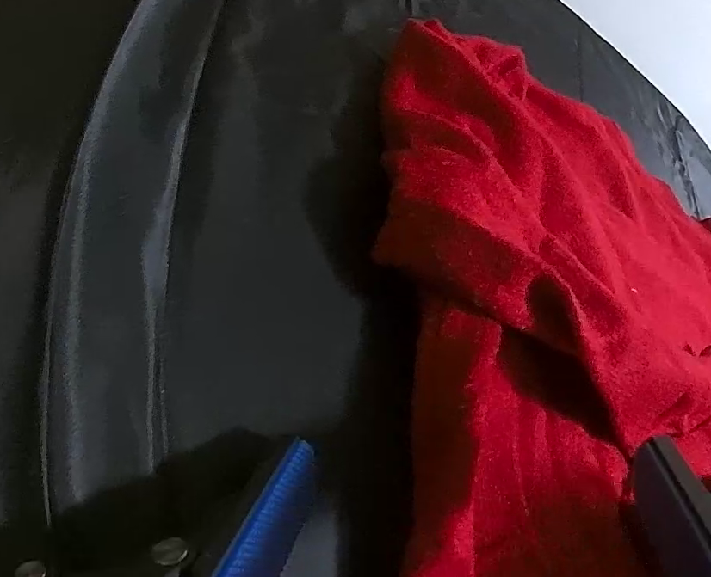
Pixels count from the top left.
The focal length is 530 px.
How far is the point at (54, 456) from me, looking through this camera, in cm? Approx. 11.1 centimeters
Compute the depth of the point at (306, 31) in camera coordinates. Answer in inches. Approx. 9.1 inches
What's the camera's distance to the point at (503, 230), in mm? Approx. 162 millimeters
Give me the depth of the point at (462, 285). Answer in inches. Approx. 6.2 inches
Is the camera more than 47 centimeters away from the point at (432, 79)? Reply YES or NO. NO
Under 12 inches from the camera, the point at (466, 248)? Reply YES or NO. YES
